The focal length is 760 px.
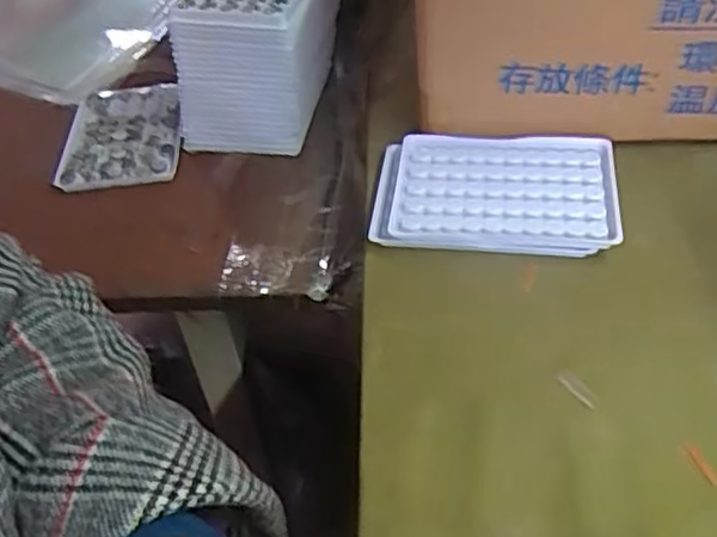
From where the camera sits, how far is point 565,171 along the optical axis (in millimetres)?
462

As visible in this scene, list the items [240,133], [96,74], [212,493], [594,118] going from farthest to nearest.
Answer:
[96,74], [240,133], [594,118], [212,493]

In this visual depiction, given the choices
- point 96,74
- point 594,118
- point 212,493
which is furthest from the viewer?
point 96,74

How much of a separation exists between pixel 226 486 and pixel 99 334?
0.359 ft

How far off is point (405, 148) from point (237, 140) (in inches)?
6.03

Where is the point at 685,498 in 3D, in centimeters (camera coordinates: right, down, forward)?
(14.1, 10.0, 33.1)

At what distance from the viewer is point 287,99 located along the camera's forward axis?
1.785 feet

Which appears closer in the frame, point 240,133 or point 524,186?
point 524,186

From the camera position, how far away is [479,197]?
0.457 m

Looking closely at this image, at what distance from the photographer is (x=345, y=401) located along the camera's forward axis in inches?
41.65

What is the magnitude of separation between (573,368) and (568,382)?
1.3 cm

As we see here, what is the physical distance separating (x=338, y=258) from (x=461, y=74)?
5.53 inches

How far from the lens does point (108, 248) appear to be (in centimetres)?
55.5

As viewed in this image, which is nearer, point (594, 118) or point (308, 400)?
point (594, 118)

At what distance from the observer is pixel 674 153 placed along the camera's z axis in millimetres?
486

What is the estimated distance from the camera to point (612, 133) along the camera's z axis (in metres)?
0.490

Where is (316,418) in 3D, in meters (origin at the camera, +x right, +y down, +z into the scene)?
(-0.059, 0.208, 1.062)

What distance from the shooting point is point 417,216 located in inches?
17.71

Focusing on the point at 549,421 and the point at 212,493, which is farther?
the point at 549,421

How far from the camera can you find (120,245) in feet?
1.808

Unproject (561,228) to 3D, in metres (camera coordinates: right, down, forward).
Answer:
(0.115, -0.023, 0.434)

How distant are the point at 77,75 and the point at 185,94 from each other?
174 mm

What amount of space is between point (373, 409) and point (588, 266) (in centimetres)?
15.1
